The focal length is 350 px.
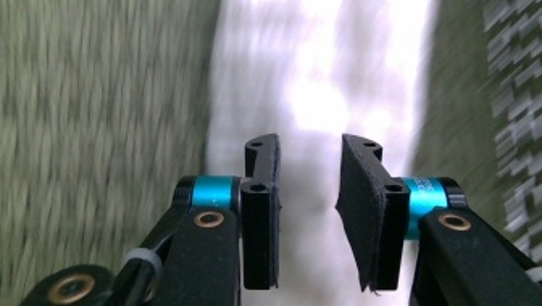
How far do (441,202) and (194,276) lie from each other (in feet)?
0.183

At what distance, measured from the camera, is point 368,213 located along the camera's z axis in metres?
0.083

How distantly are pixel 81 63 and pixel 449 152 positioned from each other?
6.49 inches

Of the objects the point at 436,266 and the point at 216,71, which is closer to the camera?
the point at 436,266

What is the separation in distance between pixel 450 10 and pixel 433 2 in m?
0.011

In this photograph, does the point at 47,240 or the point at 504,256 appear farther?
the point at 47,240

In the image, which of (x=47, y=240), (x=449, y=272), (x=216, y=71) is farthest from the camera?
(x=216, y=71)

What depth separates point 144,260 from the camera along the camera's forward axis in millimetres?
63

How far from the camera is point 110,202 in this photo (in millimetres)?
130

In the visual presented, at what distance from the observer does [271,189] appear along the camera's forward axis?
0.077 metres

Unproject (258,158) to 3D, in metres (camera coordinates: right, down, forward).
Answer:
(-0.003, 0.001, 0.090)

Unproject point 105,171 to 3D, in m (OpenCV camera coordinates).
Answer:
(-0.062, 0.007, 0.132)

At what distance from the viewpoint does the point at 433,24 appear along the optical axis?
0.174m

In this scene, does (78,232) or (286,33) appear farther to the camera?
(286,33)

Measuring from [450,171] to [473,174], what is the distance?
0.042 feet

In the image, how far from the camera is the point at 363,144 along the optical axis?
0.106 meters

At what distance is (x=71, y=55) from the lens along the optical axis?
135 millimetres

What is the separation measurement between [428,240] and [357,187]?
0.026 metres

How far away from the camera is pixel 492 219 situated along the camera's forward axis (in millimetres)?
165

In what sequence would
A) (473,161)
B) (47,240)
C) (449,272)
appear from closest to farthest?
(449,272)
(47,240)
(473,161)

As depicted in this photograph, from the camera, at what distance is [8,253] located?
0.398ft

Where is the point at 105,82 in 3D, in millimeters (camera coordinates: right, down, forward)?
(-64, -27, 136)

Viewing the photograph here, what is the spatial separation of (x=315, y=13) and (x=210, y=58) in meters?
0.054
